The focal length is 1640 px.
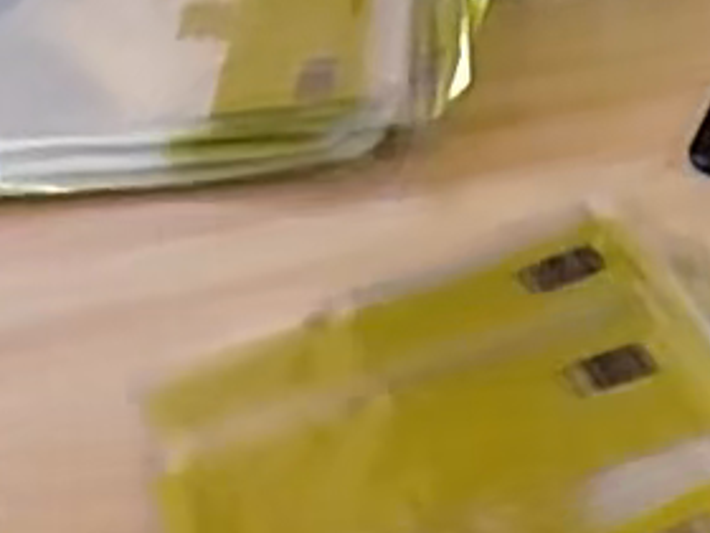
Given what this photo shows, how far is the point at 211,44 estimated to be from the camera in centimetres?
80.1

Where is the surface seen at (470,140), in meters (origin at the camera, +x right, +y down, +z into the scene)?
(0.054, -0.058, 0.763)

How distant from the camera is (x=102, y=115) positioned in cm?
77.2

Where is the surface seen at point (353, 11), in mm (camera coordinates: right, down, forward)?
(0, -123, 801)

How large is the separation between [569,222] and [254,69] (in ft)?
0.56

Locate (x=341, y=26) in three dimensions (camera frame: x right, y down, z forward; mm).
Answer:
(-6, -115, 793)

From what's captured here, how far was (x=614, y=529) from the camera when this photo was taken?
603mm

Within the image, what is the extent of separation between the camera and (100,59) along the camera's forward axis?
2.633ft

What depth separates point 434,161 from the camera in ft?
2.47

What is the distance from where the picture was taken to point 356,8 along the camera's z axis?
2.633 feet

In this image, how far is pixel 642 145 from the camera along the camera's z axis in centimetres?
74.9

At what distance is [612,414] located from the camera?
2.077 feet

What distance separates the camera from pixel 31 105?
783mm
